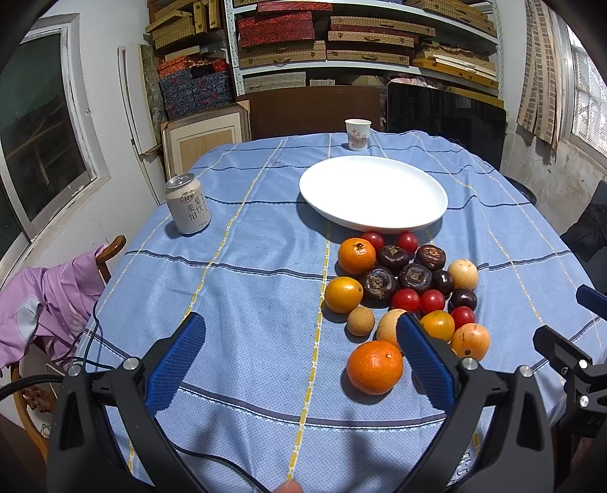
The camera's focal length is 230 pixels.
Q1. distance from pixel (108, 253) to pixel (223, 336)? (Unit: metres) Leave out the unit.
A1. 0.54

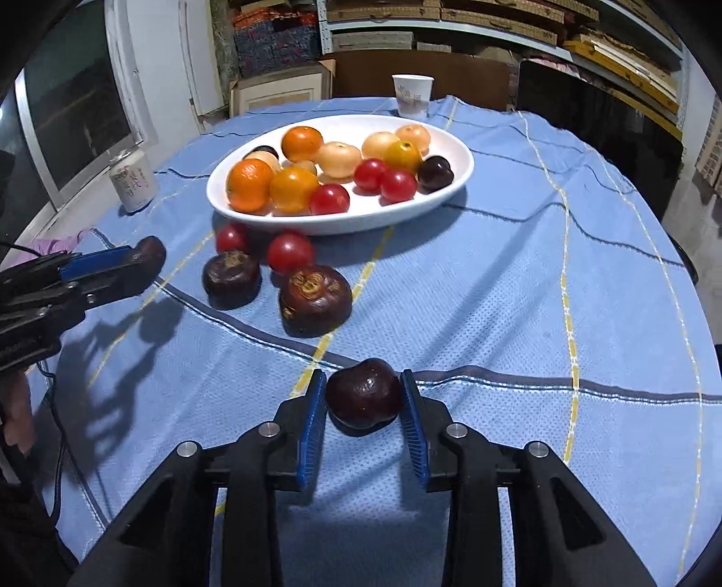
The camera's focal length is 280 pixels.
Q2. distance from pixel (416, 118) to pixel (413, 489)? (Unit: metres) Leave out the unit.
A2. 0.52

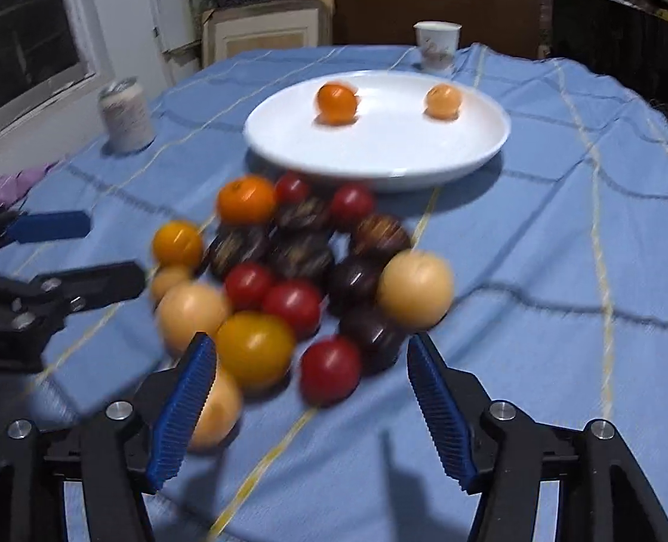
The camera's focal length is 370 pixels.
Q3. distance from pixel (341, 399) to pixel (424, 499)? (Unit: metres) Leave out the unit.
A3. 0.06

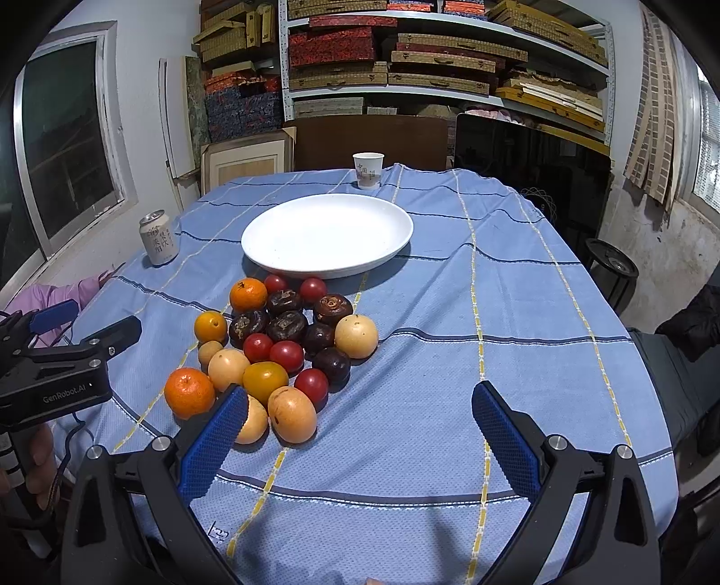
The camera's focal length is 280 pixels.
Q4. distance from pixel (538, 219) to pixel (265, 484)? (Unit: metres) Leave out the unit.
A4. 0.63

